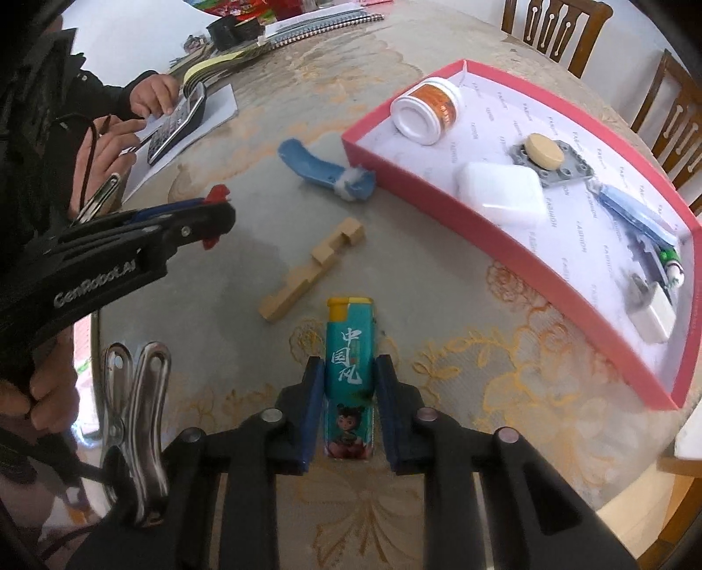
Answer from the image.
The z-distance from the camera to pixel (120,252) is 6.3 centimetres.
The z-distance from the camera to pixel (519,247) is 10.7 centimetres.
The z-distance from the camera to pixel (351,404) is 11.1 centimetres.
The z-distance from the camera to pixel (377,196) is 16.6 centimetres.
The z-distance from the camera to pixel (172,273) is 18.9 centimetres.
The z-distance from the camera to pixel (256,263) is 17.1 centimetres.
